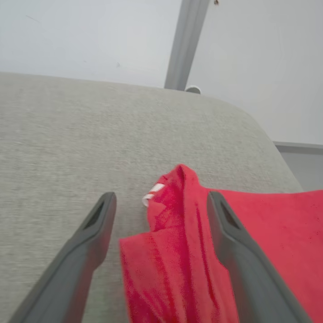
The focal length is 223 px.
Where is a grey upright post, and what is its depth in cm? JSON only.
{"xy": [185, 42], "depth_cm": 44.5}
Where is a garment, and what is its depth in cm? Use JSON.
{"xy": [296, 250], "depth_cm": 16.2}
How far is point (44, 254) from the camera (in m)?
0.143
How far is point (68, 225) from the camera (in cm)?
15.9
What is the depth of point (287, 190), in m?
0.236
